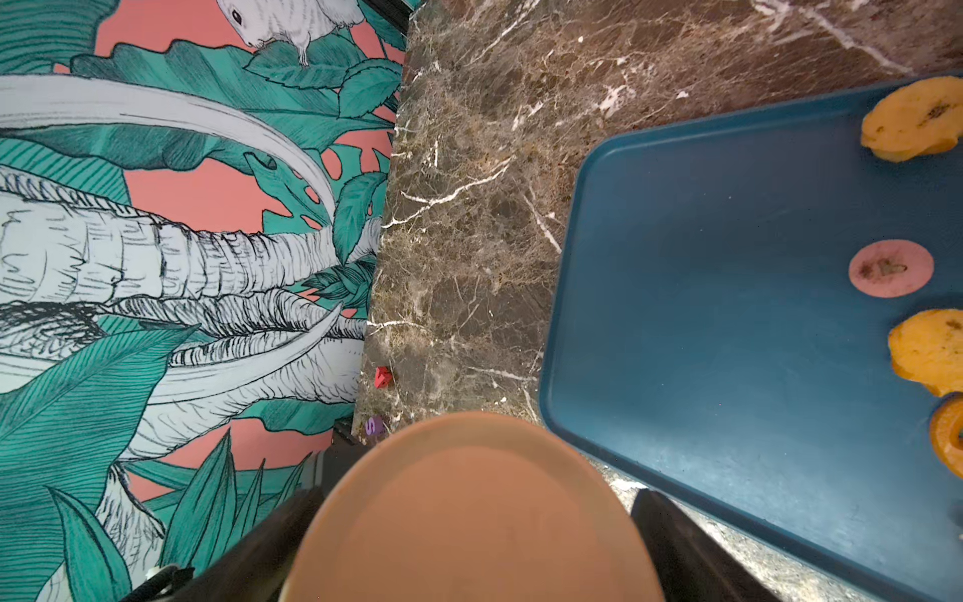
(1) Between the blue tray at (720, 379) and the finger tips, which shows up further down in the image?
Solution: The finger tips.
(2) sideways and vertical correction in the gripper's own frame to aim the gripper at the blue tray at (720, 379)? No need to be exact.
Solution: 18 centimetres right and 6 centimetres down.
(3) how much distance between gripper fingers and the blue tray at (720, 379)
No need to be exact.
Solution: 23 centimetres.
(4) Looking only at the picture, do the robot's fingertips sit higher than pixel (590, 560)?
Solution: Yes.
